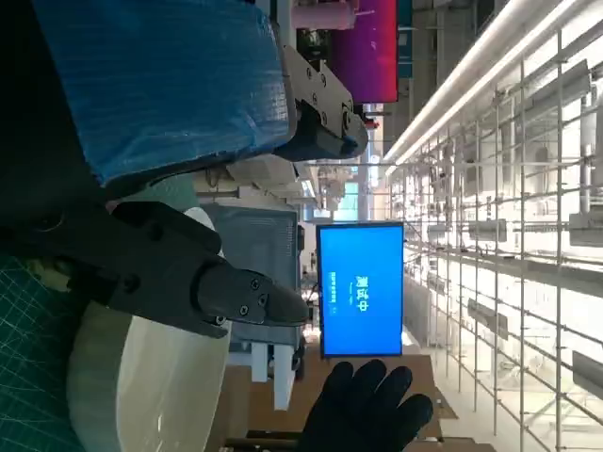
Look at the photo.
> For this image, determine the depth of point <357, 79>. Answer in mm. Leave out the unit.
1931
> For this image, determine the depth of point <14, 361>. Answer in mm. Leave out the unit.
203
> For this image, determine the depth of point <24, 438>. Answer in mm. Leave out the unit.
208
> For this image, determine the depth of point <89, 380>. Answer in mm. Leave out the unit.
223
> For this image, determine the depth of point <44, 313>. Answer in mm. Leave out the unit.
228
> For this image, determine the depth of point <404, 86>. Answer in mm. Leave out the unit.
5213
